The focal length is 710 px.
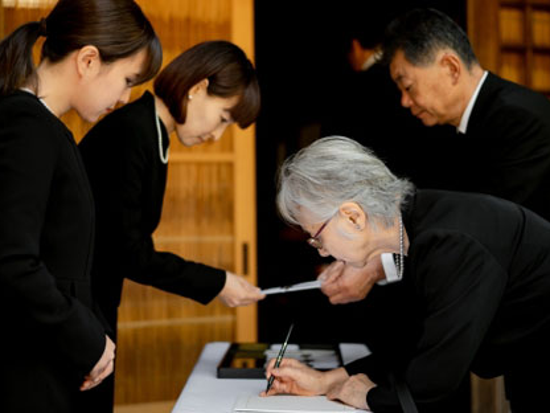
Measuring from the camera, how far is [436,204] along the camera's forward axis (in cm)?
139

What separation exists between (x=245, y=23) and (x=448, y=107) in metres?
1.46

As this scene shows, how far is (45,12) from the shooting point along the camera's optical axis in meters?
3.26

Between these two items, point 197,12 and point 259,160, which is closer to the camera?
point 197,12

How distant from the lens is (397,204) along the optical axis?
144cm

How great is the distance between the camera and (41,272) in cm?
121

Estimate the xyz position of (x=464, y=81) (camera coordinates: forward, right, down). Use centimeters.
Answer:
(230, 62, -41)

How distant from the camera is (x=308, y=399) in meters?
1.49

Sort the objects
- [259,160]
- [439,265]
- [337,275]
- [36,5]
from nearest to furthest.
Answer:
[439,265] < [337,275] < [36,5] < [259,160]

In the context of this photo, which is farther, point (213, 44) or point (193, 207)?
point (193, 207)

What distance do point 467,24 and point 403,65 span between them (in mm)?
1342

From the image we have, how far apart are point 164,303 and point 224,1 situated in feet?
4.92

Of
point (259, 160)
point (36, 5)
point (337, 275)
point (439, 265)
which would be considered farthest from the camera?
point (259, 160)

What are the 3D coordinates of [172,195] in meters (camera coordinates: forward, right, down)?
(3.48, -0.50, -0.05)

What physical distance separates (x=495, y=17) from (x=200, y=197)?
1.73 meters

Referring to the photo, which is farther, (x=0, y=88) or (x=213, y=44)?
(x=213, y=44)

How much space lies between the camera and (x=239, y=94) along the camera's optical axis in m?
2.13

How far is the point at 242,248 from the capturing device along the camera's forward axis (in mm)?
3538

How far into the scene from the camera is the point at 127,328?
134 inches

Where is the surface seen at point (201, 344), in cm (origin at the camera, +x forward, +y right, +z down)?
(350, -36, 68)

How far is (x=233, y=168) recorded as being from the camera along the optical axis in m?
3.53

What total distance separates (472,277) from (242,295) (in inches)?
36.8

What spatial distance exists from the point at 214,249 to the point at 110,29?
7.04 ft
